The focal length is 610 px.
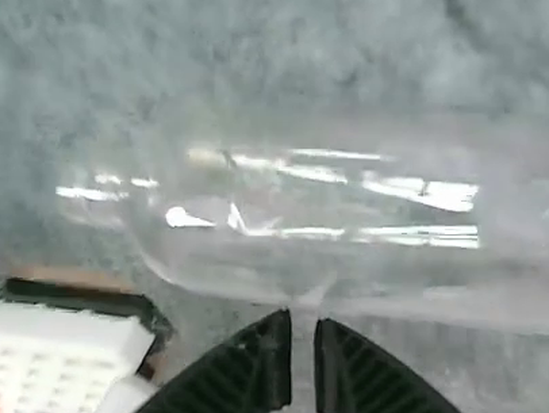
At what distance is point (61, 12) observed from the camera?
0.143 meters

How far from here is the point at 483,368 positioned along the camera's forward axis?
0.167 metres

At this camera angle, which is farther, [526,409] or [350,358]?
[526,409]

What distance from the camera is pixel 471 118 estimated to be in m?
0.130

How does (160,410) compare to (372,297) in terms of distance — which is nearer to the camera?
(160,410)

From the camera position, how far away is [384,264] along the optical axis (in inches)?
6.18

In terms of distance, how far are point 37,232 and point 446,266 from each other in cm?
11.6

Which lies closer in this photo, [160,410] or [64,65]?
[160,410]

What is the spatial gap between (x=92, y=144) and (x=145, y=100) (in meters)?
0.021

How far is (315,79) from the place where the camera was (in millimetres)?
135

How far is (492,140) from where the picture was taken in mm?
131

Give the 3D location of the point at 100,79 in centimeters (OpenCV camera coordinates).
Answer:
(-4.0, -2.9, 15.0)

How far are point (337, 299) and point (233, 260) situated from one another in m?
0.031

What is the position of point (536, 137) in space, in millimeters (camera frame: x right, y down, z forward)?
(57, -15, 128)

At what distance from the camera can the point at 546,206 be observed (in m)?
0.136

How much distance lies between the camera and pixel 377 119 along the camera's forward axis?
13.7 cm

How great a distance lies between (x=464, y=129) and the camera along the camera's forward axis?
13.2 cm

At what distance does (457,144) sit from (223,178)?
0.059 metres

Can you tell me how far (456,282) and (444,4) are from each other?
7.0 centimetres

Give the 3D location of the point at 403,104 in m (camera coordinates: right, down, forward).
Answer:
(0.028, -0.022, 0.132)

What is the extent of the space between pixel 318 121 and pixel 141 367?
103 mm
